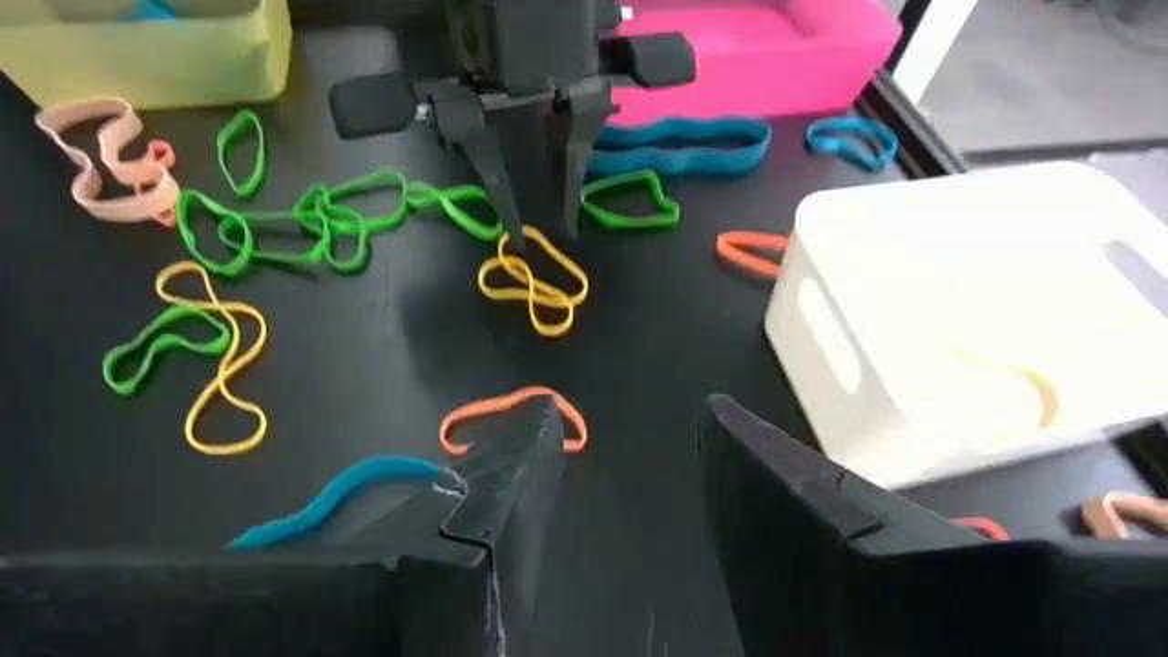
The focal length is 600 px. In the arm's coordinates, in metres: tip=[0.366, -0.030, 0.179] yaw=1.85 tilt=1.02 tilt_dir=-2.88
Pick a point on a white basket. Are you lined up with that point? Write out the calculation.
White basket: at (968, 311)
Going straight down, the gripper lands at: (593, 630)
Offset right in the image ~ 0.229 m
Offset up in the image ~ 0.175 m
Image right, in the arm's axes = (cos(yaw), sin(yaw)) = (cos(1.85), sin(1.85)) = (-0.276, 0.961)
Image up, in the arm's axes = (-sin(yaw), cos(yaw)) = (-0.961, -0.276)
Move = offset right * image right + offset up * image up = 0.229 * (-0.276, 0.961) + 0.175 * (-0.961, -0.276) = (-0.231, 0.172) m
Target = tip + move = (0.366, -0.030) + (-0.231, 0.172) = (0.135, 0.142) m
Distance to move = sqrt((-0.231)**2 + 0.172**2) = 0.288 m
Lined up (within 0.02 m)? 0.288 >= 0.02, so no
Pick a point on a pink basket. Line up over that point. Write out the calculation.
Pink basket: at (767, 57)
Going straight down, the gripper lands at: (593, 630)
Offset right in the image ~ 0.126 m
Offset up in the image ~ 0.361 m
Image right, in the arm's axes = (cos(yaw), sin(yaw)) = (cos(1.85), sin(1.85)) = (-0.276, 0.961)
Image up, in the arm's axes = (-sin(yaw), cos(yaw)) = (-0.961, -0.276)
Move = offset right * image right + offset up * image up = 0.126 * (-0.276, 0.961) + 0.361 * (-0.961, -0.276) = (-0.382, 0.021) m
Target = tip + move = (0.366, -0.030) + (-0.382, 0.021) = (-0.016, -0.009) m
Distance to move = sqrt((-0.382)**2 + 0.021**2) = 0.383 m
Lined up already (within 0.02 m)? 0.383 >= 0.02, so no
